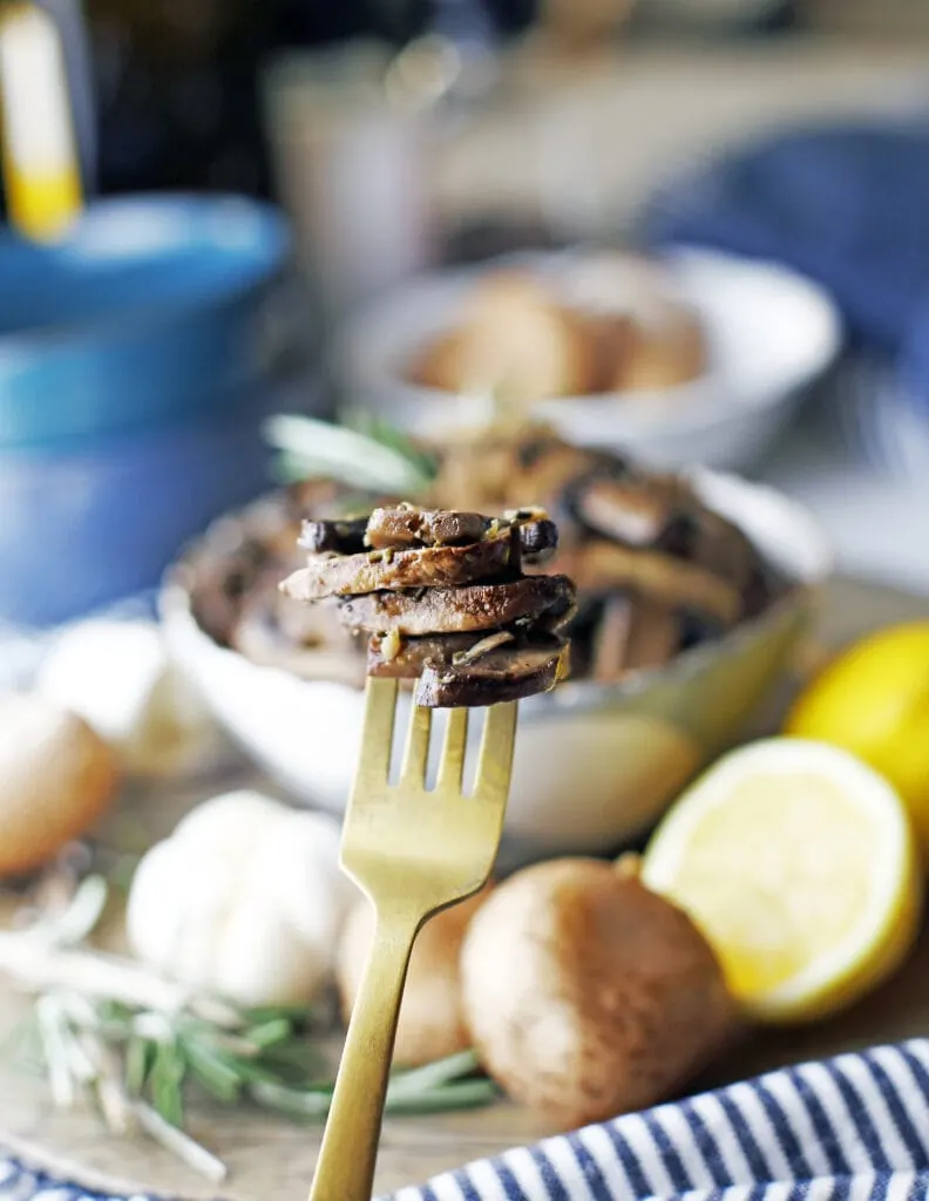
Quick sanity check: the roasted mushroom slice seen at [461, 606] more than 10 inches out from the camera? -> yes
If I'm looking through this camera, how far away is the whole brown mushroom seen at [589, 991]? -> 15.7 inches
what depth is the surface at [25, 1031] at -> 17.0 inches
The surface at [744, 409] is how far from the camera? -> 26.4 inches
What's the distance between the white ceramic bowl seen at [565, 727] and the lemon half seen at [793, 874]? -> 2.2 inches
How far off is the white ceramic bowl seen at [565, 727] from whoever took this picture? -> 17.7 inches
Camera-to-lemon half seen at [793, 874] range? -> 17.2 inches
